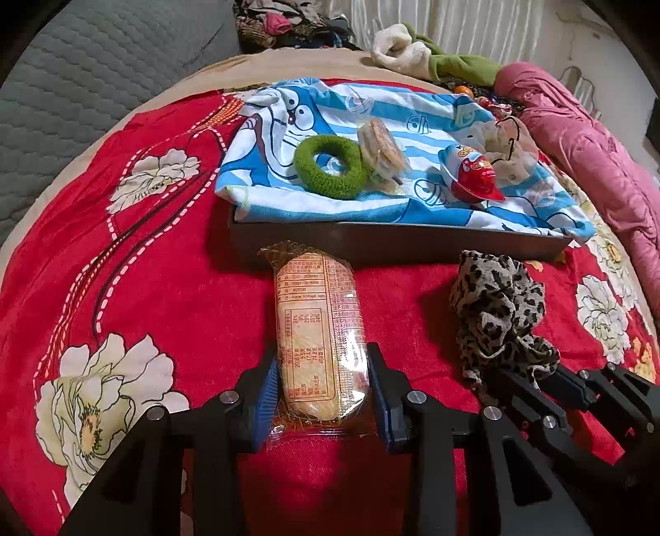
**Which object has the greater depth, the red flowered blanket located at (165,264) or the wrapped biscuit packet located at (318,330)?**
The red flowered blanket

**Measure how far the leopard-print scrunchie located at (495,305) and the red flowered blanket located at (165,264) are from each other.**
19.0 cm

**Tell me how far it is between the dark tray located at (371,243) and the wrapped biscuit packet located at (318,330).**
6.4 cm

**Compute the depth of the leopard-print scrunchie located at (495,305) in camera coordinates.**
10.2 cm

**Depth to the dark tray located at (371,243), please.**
14.4 cm

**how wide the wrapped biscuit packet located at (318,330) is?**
3.8 cm

